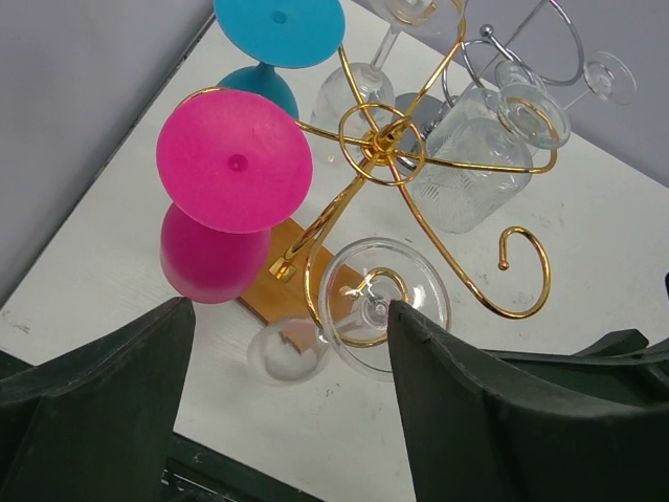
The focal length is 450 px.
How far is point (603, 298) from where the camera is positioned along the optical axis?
72.1cm

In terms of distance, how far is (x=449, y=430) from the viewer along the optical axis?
0.283 ft

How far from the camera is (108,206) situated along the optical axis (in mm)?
528

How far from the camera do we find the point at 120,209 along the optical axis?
53.2 cm

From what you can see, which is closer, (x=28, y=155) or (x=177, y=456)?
(x=28, y=155)

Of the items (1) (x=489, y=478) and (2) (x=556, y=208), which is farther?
(2) (x=556, y=208)

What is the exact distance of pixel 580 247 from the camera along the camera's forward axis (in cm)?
74.1

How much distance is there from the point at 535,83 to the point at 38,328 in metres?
0.562

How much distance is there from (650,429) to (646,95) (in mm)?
860

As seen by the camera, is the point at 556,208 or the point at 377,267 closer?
the point at 377,267

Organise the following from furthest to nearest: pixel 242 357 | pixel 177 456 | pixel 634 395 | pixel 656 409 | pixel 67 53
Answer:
1. pixel 242 357
2. pixel 177 456
3. pixel 67 53
4. pixel 634 395
5. pixel 656 409

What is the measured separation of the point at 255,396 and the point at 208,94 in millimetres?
383

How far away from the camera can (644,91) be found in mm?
721

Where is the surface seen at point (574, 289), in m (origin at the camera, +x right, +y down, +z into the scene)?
(0.363, 0.059, 0.708)

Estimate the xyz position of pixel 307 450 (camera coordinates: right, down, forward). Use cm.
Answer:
(-3.1, 22.7, 51.2)

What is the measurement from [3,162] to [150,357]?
373 mm

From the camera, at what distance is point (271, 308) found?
534 mm

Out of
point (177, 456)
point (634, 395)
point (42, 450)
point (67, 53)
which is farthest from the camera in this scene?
point (177, 456)

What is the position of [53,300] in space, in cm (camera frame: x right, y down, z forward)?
(-31.0, 5.4, 47.7)

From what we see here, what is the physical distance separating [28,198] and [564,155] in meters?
0.797

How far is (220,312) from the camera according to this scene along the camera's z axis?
53.0cm

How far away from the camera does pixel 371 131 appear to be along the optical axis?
285mm

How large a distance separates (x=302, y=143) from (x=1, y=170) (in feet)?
1.015
